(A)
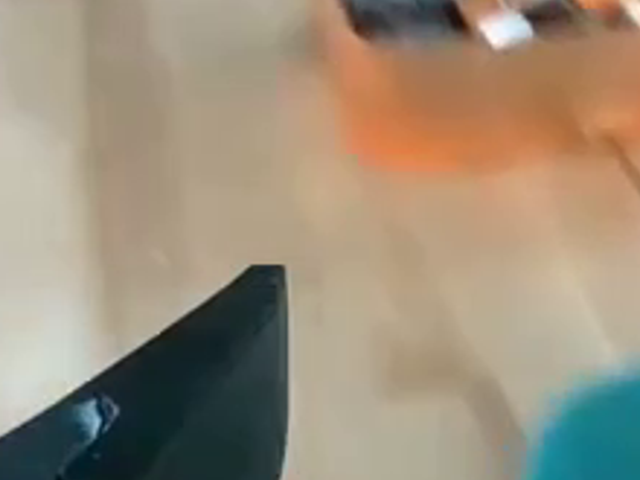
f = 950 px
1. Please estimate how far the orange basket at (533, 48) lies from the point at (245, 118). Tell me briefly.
~127 mm
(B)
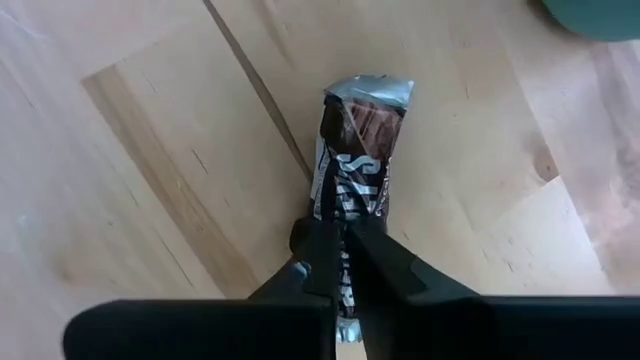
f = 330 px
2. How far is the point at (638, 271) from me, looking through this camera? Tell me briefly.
The point at (638, 271) sits about 136 mm away.
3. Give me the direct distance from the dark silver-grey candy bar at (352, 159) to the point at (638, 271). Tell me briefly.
Just about 139 mm.
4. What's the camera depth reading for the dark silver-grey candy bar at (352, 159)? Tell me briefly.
About 95 mm.
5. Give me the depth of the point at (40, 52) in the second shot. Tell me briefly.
That's 88 mm.
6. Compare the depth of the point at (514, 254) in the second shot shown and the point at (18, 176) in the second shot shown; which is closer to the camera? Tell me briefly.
the point at (18, 176) in the second shot shown
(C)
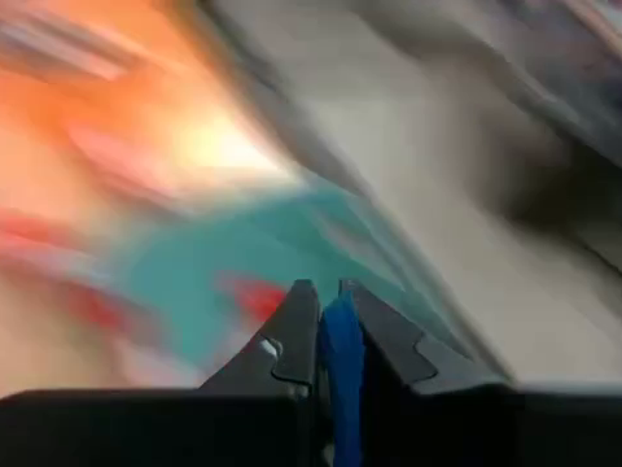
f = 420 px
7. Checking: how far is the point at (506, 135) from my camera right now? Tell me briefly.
It's about 2814 mm away.
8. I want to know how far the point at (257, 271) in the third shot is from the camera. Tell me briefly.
348 mm.
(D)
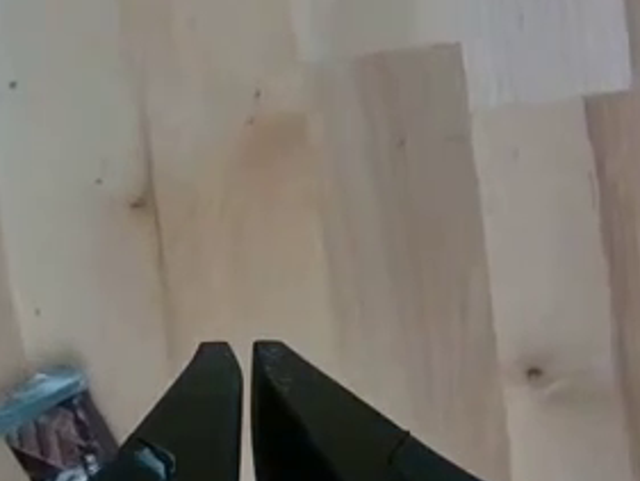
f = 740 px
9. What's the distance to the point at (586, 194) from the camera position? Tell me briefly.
216 mm from the camera.
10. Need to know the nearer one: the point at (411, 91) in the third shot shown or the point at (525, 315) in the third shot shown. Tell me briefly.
Should be the point at (525, 315) in the third shot shown.
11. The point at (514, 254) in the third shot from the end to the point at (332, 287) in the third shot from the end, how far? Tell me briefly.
95 mm or so.
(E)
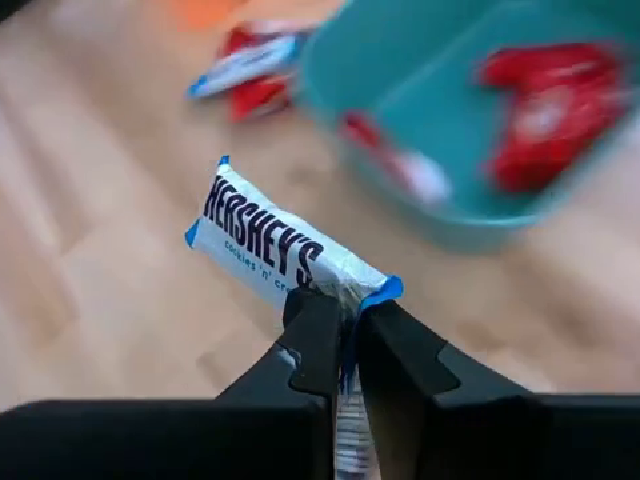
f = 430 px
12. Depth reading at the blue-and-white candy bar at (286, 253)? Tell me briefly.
Approximately 113 mm.
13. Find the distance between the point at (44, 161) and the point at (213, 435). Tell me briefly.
Approximately 377 mm.
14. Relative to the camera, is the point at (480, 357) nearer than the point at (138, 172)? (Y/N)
Y
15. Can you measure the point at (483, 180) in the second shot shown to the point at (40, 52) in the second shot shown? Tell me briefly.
Estimated: 144 mm.
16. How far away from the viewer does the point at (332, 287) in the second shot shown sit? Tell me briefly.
About 63 mm.
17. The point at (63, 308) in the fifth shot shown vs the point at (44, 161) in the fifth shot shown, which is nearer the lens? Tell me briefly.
Looks like the point at (63, 308) in the fifth shot shown.
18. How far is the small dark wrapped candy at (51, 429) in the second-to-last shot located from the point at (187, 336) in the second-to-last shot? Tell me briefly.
Roughly 46 mm in a straight line.
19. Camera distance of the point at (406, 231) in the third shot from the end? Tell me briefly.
The point at (406, 231) in the third shot from the end sits about 1862 mm away.
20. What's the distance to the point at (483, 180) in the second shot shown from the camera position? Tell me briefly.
It's about 118 mm away.
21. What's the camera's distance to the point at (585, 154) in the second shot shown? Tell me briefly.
Roughly 127 mm from the viewpoint.
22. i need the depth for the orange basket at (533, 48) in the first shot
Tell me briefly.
339 mm or so.
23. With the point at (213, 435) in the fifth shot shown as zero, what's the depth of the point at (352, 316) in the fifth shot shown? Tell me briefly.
64 mm behind.
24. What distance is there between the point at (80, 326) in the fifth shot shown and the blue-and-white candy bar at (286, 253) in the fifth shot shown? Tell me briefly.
They're about 229 mm apart.
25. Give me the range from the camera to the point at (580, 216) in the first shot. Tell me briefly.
Roughly 367 mm from the viewpoint.
